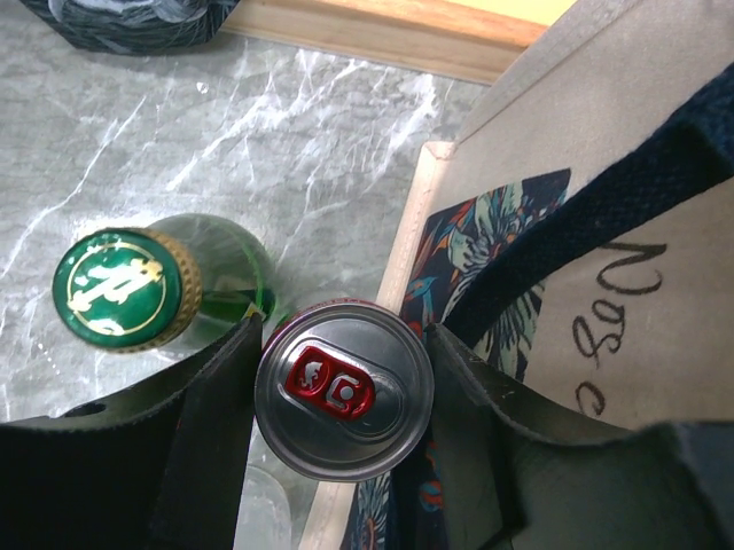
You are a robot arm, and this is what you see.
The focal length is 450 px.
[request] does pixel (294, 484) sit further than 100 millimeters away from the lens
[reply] Yes.
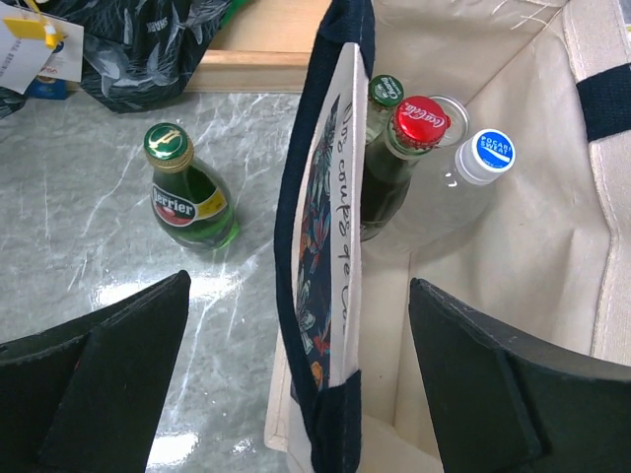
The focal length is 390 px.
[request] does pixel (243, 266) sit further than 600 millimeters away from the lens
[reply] No.
